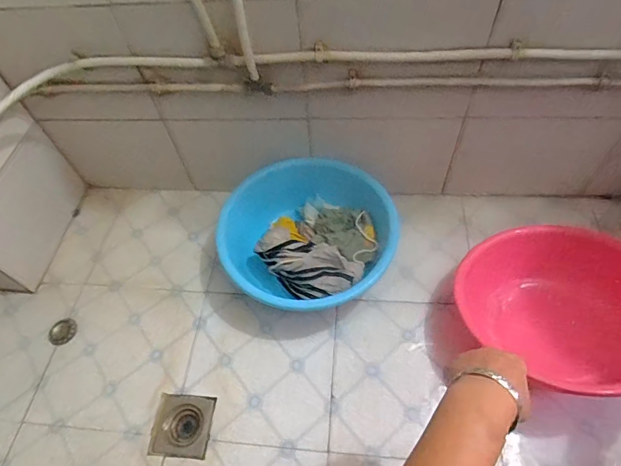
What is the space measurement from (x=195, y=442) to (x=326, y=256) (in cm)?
42.2

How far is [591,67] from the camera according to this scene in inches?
27.55

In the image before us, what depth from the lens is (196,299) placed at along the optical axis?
0.888m

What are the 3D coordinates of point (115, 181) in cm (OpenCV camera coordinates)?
(-53.3, -13.9, 107.6)

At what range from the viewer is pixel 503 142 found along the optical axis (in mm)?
872

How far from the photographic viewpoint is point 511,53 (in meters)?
0.689

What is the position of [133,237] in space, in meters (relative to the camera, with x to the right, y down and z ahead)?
(-0.443, 0.012, 0.988)

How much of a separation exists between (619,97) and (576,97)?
3.03 inches

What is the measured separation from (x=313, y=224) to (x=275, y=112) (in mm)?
261

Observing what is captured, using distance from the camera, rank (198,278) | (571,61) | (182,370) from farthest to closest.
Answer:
(198,278) > (182,370) > (571,61)

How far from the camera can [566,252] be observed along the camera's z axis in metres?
0.808

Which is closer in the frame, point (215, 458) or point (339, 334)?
point (215, 458)

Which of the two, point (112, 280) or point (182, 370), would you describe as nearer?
point (182, 370)

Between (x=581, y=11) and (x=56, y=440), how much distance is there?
1.173 metres

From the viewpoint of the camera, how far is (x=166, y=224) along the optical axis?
39.49 inches

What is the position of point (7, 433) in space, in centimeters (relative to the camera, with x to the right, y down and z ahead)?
(-57.5, 38.1, 74.9)

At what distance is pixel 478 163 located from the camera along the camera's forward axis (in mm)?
932

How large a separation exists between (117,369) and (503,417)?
0.748 meters

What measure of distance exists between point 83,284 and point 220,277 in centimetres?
32.4

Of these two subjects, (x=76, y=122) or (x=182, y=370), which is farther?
(x=76, y=122)

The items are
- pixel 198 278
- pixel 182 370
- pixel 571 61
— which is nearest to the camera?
pixel 571 61

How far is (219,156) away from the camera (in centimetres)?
99.4

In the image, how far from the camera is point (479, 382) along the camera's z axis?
1.121 feet
